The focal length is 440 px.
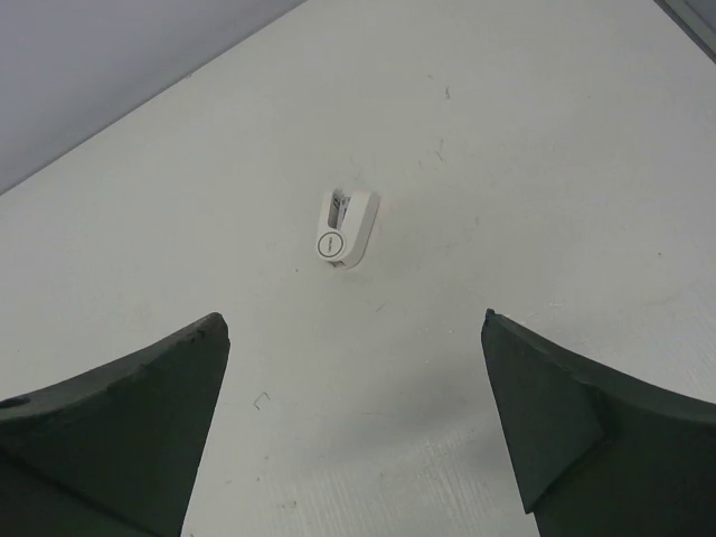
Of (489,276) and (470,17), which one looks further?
(470,17)

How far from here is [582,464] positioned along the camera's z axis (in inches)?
3.33

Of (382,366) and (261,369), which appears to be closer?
(382,366)

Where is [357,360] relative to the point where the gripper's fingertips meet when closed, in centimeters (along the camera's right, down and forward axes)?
(0.0, 4.9, 17.8)

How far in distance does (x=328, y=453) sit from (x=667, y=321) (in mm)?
240

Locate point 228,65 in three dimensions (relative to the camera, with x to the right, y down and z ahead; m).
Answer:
(-0.146, -0.230, 0.481)

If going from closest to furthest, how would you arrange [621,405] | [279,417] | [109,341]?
[621,405] < [279,417] < [109,341]

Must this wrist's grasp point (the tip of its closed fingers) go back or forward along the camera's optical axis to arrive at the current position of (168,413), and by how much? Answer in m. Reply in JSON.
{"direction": "back", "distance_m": 0.047}

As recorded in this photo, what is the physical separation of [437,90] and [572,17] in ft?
0.392

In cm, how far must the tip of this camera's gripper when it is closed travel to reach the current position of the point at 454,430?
17.8

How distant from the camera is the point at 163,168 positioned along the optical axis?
468 millimetres

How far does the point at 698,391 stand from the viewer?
0.819 feet

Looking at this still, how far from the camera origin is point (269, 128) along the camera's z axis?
431 mm

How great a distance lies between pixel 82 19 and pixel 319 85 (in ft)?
0.800

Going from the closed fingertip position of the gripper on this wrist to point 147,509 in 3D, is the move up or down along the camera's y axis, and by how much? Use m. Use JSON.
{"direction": "down", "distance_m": 0.034}

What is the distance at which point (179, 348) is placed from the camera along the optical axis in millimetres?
109

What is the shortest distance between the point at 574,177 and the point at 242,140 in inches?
12.15

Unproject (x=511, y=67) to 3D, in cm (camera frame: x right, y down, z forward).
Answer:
(12.5, -16.8, 35.6)

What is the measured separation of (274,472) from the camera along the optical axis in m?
0.325

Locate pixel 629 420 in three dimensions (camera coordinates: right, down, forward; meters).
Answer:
(0.044, 0.024, 0.070)

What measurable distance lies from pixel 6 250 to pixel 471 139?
55.6cm

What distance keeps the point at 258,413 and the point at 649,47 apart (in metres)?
0.407

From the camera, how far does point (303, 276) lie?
366 millimetres

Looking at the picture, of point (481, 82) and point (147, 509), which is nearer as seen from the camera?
point (147, 509)

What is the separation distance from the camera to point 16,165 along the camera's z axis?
0.545 meters

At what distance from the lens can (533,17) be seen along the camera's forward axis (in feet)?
1.194

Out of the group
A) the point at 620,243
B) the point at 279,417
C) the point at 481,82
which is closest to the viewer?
the point at 620,243
